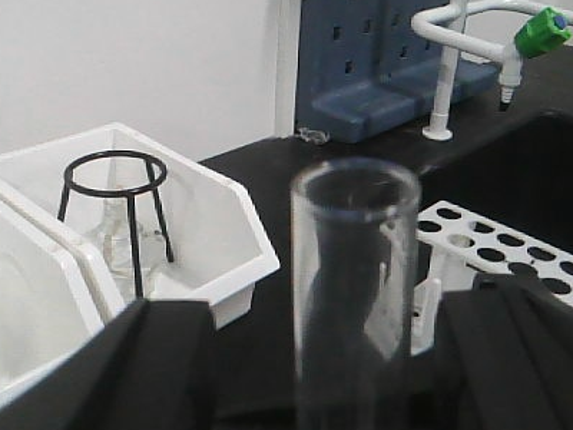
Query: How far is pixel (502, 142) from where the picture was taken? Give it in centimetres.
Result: approximately 103.4 cm
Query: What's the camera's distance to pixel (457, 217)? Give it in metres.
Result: approximately 0.626 m
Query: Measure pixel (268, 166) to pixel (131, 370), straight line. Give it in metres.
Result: approximately 0.801 m
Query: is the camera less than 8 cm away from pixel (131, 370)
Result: no
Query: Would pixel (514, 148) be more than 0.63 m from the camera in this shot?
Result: yes
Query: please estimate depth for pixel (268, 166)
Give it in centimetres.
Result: approximately 90.1 cm
